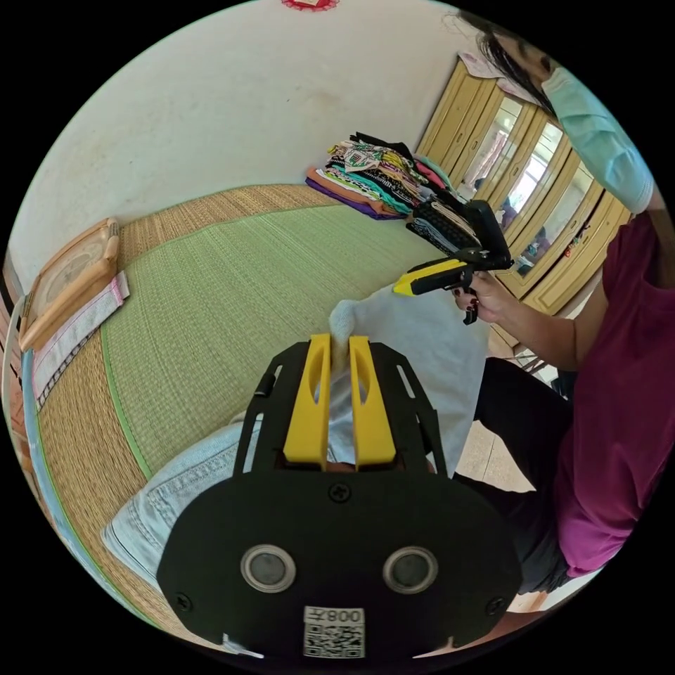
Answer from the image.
Measure the straight-line distance from point (484,342) to point (206,209). I need it in mm.

1280

Measure the straight-line distance from point (349,202) to point (415,228). I need it in mm.

444

Measure the straight-line distance from point (201,236) to point (296,481). I need it in mm.

805

At what distance from the camera does point (206,209) appear (mm)?

639

How far is point (296,481) from where the picture was taken (mm)?

50

Checking: how far is point (484,342) from my camera right now (mm)?

619

